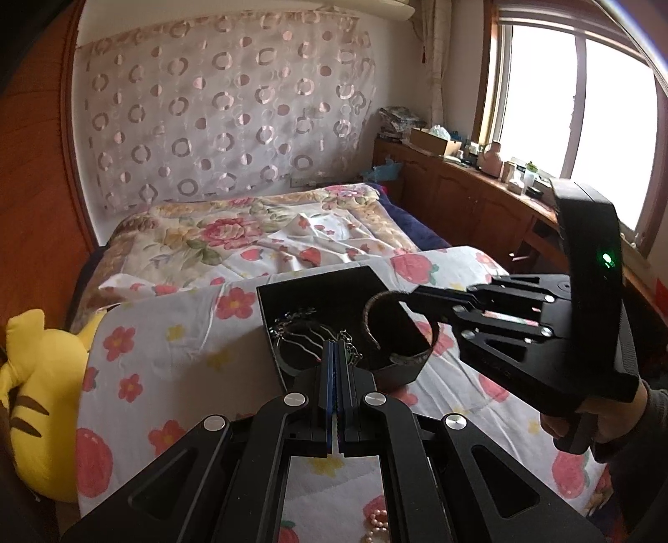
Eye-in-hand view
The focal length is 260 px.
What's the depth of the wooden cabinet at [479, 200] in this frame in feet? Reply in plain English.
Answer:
In this image, the depth of the wooden cabinet at [479, 200] is roughly 4.2 ft.
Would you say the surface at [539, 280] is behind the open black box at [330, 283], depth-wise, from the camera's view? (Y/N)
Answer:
N.
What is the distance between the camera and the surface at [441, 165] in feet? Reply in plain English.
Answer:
The surface at [441, 165] lies at roughly 4.8 ft from the camera.
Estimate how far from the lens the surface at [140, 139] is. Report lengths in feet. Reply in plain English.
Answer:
The depth of the surface at [140, 139] is 4.0 ft.
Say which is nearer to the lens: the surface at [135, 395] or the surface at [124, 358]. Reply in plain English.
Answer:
Measured from the camera, the closer of the surface at [135, 395] and the surface at [124, 358] is the surface at [135, 395].
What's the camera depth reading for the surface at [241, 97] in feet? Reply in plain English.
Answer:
In camera coordinates, the surface at [241, 97] has a depth of 4.5 ft.
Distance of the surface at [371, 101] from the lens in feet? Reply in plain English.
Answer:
The z-distance from the camera to the surface at [371, 101] is 5.7 ft.
